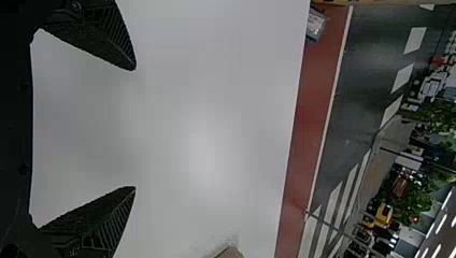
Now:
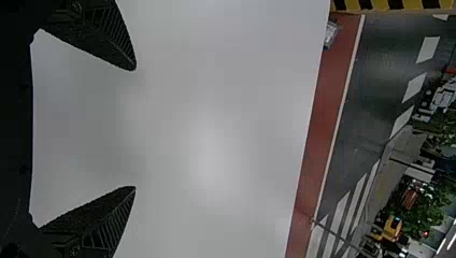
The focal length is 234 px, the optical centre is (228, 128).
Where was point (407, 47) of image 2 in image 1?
[394, 39]
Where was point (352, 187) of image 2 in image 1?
[344, 177]
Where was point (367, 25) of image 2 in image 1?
[355, 16]
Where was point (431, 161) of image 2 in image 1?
[420, 149]
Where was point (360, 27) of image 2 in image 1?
[348, 19]
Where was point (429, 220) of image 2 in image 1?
[419, 206]
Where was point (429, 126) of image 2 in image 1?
[418, 115]
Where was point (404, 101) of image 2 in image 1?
[393, 92]
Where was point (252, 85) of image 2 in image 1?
[230, 83]
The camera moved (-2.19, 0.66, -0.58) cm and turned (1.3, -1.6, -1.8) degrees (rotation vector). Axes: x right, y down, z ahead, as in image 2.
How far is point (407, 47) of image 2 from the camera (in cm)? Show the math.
In image 1: (394, 39)
Lens distortion: small
With the camera's turn undone = (394, 39) rotated by (-1.3, 1.6, 1.8) degrees = (405, 49)
Parallax in x = 405 - 407 = -2 px, too small to triangulate
Depth by eye: about 412.8 cm
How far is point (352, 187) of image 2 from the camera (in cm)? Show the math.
In image 1: (344, 177)
Lens distortion: small
With the camera's turn undone = (344, 177) rotated by (-1.3, 1.6, 1.8) degrees = (351, 187)
Parallax in x = 351 - 352 = -1 px, too small to triangulate
Depth by eye: about 458.7 cm
